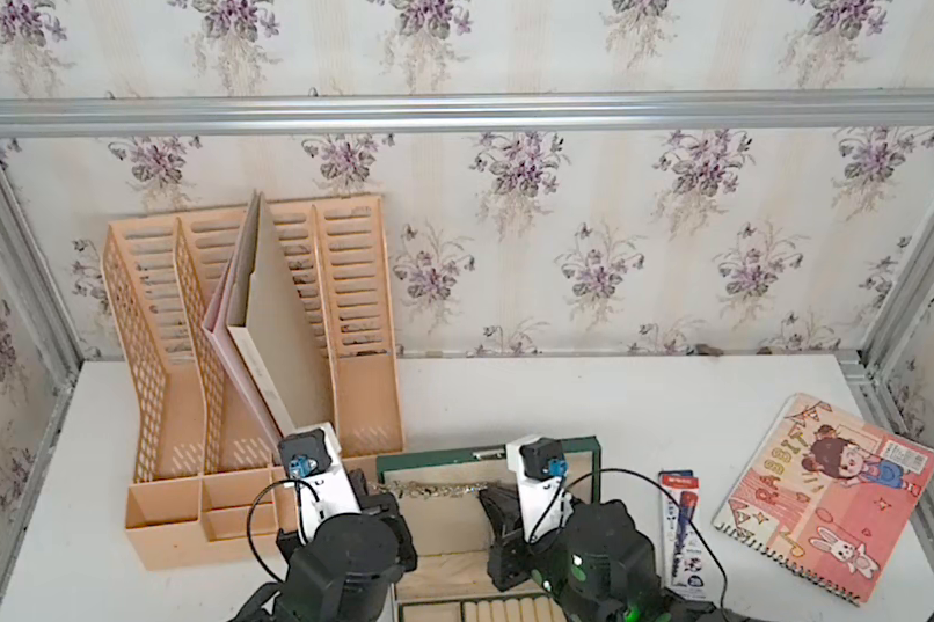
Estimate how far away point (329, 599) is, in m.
0.537
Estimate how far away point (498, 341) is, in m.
1.250
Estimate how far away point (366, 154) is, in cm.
104.8
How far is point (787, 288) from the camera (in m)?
1.206
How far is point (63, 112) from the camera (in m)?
0.962
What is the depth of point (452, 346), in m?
1.267
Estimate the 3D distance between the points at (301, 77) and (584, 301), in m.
0.489
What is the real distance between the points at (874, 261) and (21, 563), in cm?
117.7
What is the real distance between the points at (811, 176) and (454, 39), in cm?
48.3
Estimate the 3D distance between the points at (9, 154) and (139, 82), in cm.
19.8
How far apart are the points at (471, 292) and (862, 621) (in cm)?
64.5
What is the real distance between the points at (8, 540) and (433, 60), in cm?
78.9
